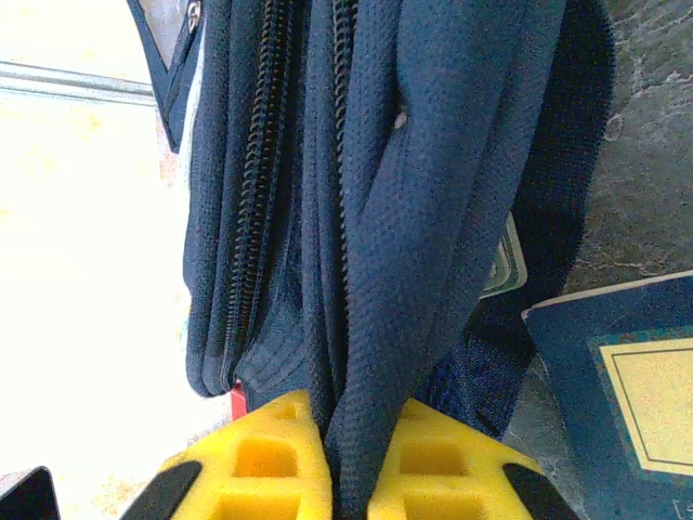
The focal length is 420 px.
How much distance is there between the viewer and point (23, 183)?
0.606 metres

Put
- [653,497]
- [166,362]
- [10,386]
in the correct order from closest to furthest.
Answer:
1. [653,497]
2. [10,386]
3. [166,362]

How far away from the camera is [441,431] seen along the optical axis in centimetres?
7.2

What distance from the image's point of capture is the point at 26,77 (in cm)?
59.8

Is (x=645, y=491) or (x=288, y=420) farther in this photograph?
(x=645, y=491)

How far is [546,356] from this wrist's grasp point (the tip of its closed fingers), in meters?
0.062

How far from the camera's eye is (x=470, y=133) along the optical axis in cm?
6.0

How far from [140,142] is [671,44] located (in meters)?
0.745

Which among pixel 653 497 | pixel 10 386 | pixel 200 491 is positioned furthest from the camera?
pixel 10 386

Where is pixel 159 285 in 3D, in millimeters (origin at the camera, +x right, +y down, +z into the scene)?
(-313, 48, 691)

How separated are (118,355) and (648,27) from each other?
728 millimetres

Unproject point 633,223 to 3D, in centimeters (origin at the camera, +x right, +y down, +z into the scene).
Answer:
(7.4, -0.9, 11.0)

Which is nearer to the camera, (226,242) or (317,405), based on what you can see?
(317,405)

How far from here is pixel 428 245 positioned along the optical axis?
0.202 feet

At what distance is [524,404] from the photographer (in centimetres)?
14.1

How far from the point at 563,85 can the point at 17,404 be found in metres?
0.741

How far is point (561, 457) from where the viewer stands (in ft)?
0.431

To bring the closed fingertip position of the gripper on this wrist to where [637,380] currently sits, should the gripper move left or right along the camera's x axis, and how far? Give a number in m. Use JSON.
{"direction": "right", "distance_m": 0.068}

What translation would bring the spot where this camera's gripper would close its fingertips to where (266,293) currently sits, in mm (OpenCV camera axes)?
(-22, -26, 16)

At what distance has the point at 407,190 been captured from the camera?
0.061 metres

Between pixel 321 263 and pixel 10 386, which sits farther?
pixel 10 386

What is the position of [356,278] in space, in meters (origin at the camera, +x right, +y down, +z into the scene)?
(0.001, 0.003, 0.065)

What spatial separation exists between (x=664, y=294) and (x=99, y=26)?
65.8 cm

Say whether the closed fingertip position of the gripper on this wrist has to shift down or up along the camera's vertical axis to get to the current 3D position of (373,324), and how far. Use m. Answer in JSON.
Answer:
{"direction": "up", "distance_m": 0.025}

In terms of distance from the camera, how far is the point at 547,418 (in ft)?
0.442

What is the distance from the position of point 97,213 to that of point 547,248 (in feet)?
2.291

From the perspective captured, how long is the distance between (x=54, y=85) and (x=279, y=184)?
0.707m
